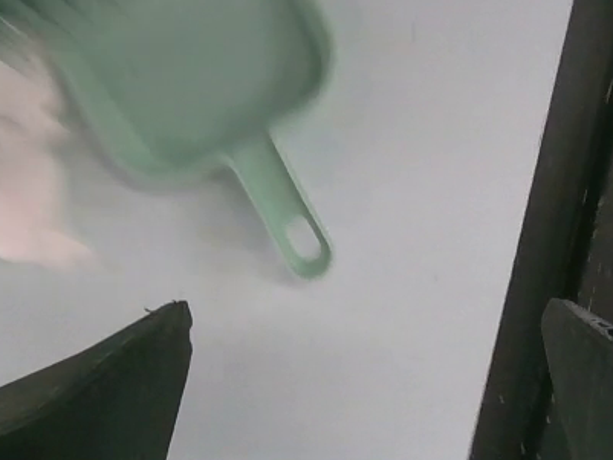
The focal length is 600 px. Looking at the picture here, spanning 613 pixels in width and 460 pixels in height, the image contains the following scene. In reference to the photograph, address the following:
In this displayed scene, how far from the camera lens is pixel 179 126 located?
14.12 inches

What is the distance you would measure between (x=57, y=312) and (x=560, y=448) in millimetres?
319

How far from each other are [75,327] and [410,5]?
0.906 ft

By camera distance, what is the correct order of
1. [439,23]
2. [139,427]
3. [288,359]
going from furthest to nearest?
1. [288,359]
2. [439,23]
3. [139,427]

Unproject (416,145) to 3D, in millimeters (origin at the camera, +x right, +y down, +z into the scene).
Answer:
(65, -49, 347)

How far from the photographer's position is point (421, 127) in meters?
0.345

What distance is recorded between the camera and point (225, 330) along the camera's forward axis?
0.369 metres

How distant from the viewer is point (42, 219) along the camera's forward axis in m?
0.372

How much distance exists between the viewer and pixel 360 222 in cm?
35.4

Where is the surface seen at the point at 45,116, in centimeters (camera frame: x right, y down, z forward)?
(-15.1, -6.6, 36.6)

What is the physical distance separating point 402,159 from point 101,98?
17.9 cm

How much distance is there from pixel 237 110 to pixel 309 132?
0.043m

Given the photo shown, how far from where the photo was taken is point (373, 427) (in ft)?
1.204

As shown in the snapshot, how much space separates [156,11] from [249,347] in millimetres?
204

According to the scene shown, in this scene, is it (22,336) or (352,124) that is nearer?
(352,124)

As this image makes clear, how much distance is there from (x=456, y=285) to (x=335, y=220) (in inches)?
3.24

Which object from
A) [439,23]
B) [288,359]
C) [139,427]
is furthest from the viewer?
[288,359]

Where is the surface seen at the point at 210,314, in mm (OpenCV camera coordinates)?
(-57, 51, 369)

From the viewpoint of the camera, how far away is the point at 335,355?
36.4cm

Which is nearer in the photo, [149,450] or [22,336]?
[149,450]

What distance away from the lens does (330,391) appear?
36.7cm

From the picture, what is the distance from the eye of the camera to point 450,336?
14.04 inches

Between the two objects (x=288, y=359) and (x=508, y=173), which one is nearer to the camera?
(x=508, y=173)
